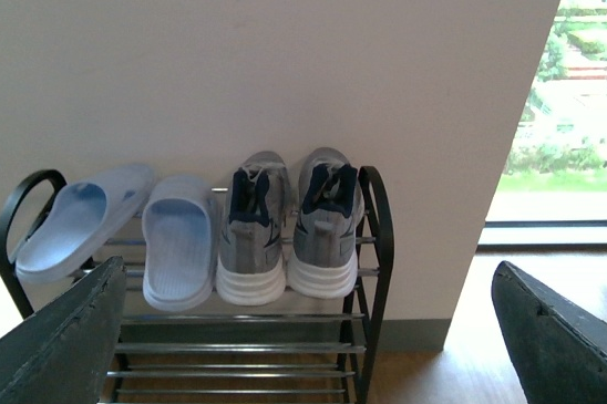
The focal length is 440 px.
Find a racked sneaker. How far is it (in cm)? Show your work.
Location: (323, 257)
Edges: (297, 220), (356, 226)
Apparent size = √((356 - 297)² + (226 - 220)²) = 59 px
Actual size ≈ 6.6 cm
Depth = focal length × actual size / apparent size = 440 × 6.6 / 59 = 49.2 cm
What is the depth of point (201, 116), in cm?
60.5
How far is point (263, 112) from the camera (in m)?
0.601
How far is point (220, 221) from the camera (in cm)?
60.2
